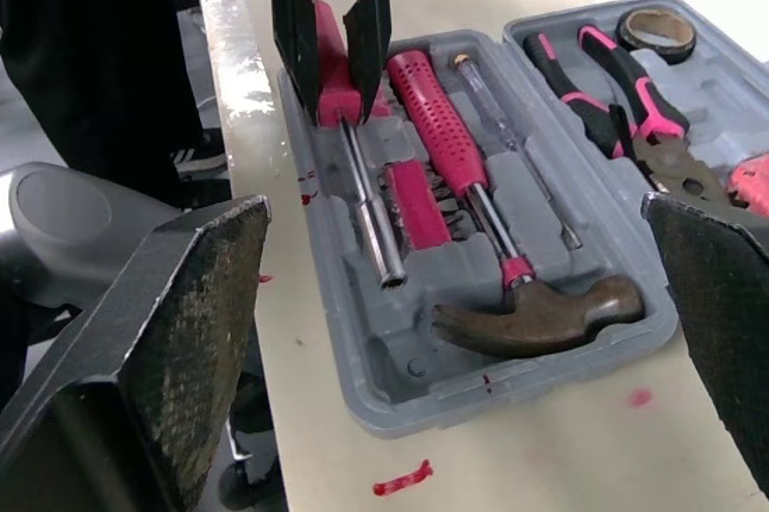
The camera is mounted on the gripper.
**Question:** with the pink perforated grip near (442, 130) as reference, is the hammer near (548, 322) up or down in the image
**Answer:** down

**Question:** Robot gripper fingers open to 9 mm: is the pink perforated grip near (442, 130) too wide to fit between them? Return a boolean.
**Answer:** true

